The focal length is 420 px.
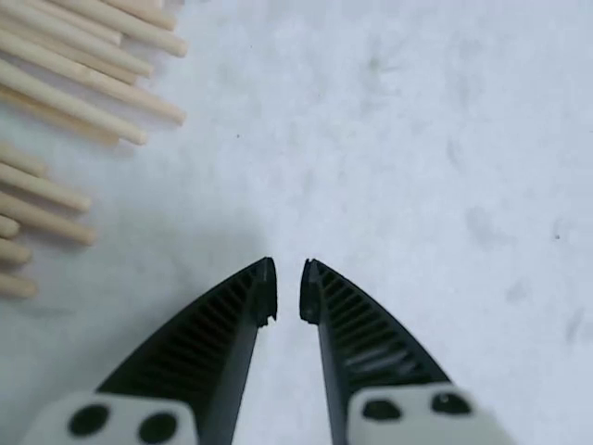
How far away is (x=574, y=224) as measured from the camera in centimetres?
22.5

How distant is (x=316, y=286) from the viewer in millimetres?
123

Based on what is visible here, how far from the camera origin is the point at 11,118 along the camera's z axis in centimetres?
13.6

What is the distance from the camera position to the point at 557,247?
0.22 metres

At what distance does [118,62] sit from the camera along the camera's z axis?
136 mm

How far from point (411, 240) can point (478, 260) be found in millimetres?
39

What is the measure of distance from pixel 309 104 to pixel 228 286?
3.64 inches

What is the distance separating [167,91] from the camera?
0.511 ft

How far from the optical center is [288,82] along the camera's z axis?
6.81 inches

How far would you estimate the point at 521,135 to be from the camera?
8.37 inches

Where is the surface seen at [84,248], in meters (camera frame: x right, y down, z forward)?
(-0.076, 0.009, 0.144)

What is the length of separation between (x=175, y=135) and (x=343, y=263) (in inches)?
3.31

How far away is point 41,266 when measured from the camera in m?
0.14

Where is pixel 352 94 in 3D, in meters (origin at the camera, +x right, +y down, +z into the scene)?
(0.020, -0.056, 0.183)

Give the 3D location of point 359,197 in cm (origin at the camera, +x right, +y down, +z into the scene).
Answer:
(2.3, -1.1, 18.1)

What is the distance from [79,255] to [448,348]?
0.520ft

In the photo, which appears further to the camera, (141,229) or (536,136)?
(536,136)

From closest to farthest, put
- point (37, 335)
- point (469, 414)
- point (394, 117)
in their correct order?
point (469, 414)
point (37, 335)
point (394, 117)

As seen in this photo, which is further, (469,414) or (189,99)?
(189,99)

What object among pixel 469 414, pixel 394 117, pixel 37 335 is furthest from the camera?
pixel 394 117

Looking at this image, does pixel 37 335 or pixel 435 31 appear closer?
pixel 37 335

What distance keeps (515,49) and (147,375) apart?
224 millimetres

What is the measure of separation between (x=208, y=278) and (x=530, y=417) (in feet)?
0.58
